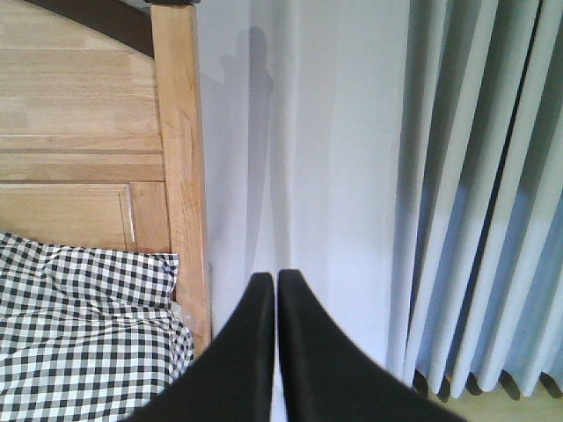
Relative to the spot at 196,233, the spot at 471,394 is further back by 473 mm.
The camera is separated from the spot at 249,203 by 927 mm.
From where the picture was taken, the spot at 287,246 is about 877 mm away.
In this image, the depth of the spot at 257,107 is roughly 872 mm.
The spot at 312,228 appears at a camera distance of 901 mm.
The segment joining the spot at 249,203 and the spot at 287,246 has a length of 126 mm.
